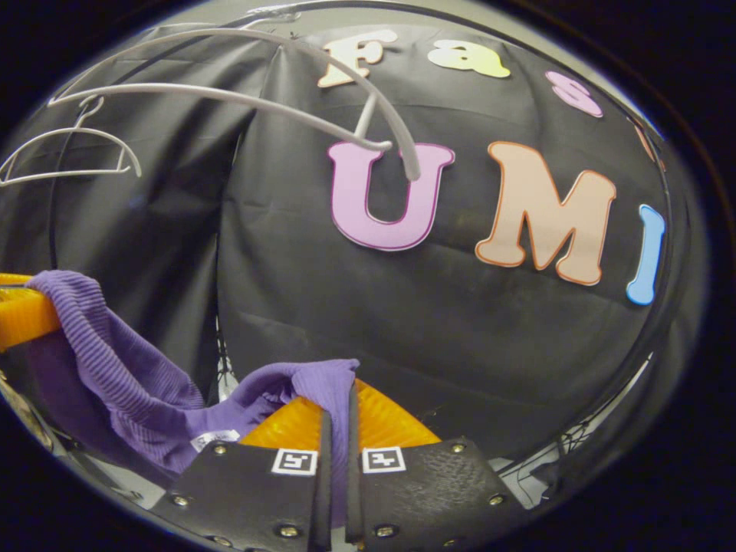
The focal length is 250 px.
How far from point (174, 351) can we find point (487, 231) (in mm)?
913

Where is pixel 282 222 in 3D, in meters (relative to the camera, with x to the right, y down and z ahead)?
(-0.223, -0.162, 0.602)

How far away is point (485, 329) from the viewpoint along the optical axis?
48.5cm

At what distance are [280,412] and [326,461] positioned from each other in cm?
4.1

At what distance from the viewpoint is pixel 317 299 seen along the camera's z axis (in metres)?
0.589

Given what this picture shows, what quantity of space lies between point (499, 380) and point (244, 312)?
2.338 ft

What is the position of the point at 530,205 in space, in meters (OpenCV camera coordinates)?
(0.337, -0.161, 0.398)

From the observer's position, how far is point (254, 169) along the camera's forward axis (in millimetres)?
591

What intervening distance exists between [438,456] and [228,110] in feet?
2.876

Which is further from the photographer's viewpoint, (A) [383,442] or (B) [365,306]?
(B) [365,306]

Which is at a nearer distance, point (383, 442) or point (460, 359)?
point (383, 442)

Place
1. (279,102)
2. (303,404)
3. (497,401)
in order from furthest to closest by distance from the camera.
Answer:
(279,102) → (497,401) → (303,404)

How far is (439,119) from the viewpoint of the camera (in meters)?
0.424

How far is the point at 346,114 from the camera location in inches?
19.21

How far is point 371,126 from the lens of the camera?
0.478 m

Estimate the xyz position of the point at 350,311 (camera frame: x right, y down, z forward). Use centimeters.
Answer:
(-4.0, 9.6, 57.1)

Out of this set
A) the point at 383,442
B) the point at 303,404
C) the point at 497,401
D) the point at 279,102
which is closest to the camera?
the point at 383,442

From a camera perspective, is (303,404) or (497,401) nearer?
(303,404)

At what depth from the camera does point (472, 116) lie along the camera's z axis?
39.6cm

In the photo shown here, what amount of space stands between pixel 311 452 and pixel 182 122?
0.797 m

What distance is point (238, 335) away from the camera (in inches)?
25.39

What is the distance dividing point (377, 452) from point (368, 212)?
53.1 centimetres

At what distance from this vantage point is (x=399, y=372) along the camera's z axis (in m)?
0.533
